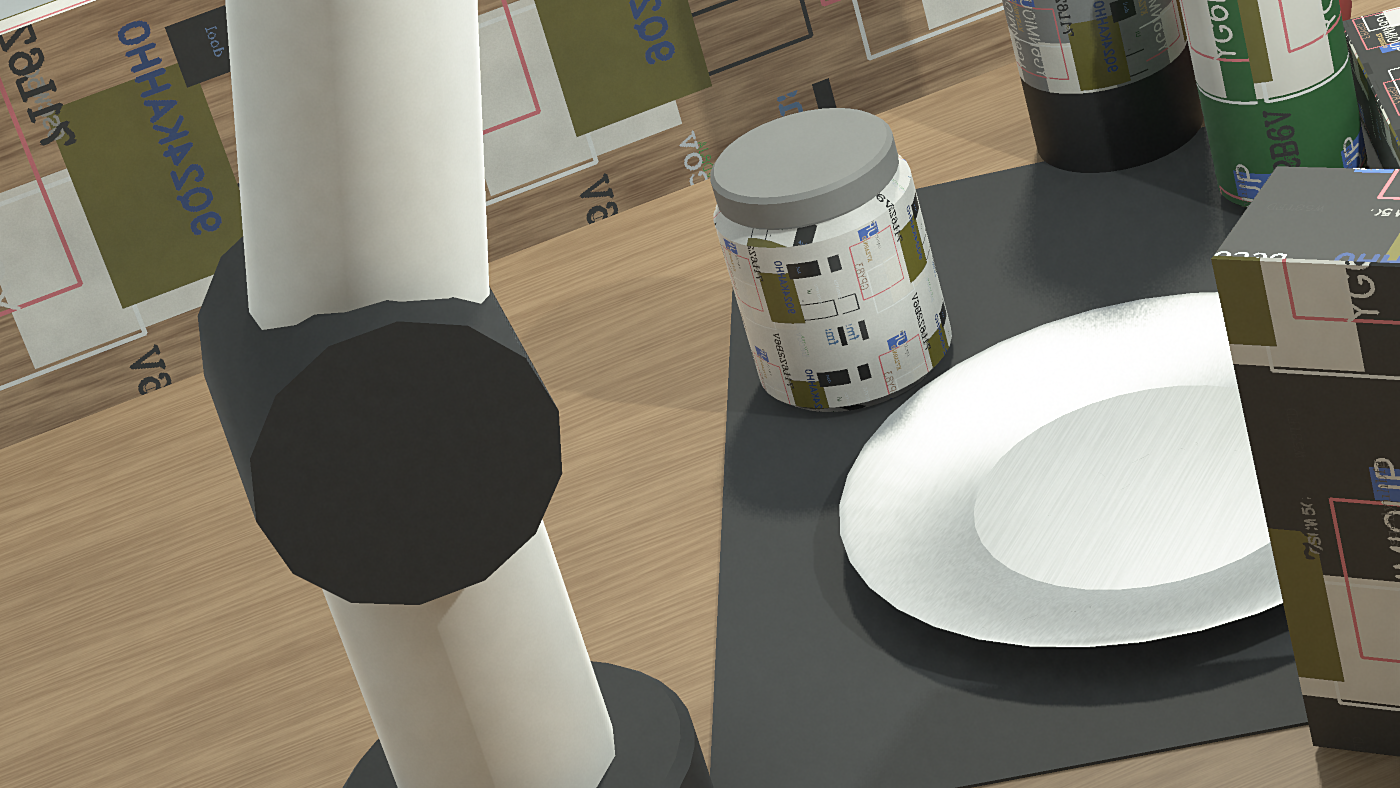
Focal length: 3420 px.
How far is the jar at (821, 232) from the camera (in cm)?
139.8
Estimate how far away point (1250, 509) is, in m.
1.25
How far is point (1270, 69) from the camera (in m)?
1.40
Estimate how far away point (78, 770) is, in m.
1.31
